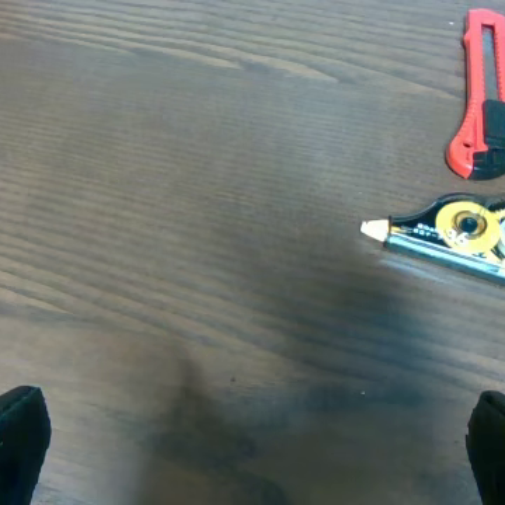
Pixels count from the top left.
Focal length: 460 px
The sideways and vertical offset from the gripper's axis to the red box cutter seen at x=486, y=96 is 143 mm right and 36 mm up.
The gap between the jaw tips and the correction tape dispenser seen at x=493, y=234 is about 177 mm.
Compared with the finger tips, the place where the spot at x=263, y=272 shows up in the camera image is higher.
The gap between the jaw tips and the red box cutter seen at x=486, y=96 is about 272 mm.
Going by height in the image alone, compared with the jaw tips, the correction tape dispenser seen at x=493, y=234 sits higher.
